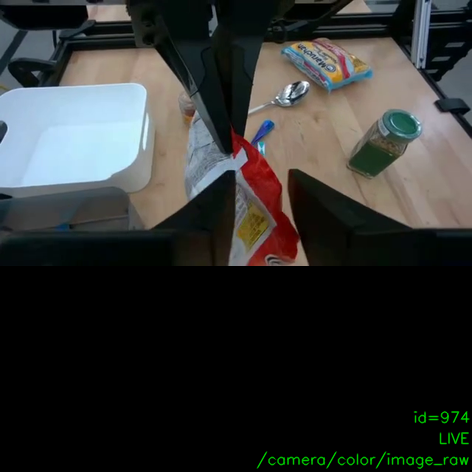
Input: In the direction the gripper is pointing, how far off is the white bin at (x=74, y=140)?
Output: 9.8 inches.
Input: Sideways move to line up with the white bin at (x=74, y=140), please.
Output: 10.5 inches left.
